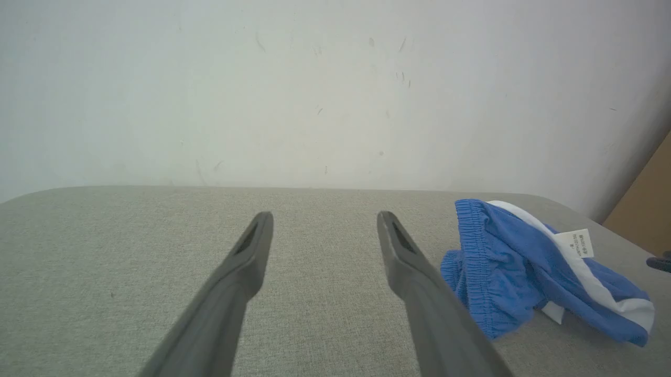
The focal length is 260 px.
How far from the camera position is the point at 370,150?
589 millimetres

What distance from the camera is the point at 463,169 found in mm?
671

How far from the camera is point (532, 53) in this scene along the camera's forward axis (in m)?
0.55

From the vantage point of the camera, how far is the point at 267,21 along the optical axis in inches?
16.86

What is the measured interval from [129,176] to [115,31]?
10.21 inches

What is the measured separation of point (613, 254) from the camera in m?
0.39

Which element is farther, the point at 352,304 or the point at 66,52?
the point at 66,52

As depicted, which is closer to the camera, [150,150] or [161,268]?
[161,268]

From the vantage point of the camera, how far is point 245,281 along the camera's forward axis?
7.9 cm

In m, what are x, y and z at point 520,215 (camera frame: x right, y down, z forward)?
(0.161, 0.013, 0.220)

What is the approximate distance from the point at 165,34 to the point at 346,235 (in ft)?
1.43

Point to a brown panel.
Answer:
(648, 209)

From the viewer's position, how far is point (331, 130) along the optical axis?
548mm

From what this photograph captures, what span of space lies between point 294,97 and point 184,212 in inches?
11.54

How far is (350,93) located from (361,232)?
30.8 centimetres

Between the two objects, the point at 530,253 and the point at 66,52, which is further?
the point at 66,52

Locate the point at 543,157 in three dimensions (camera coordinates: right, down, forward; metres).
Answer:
(0.592, -0.121, 0.712)

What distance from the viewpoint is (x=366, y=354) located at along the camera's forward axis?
20.4 centimetres

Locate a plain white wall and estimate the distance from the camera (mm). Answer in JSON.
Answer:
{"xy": [314, 93], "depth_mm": 503}
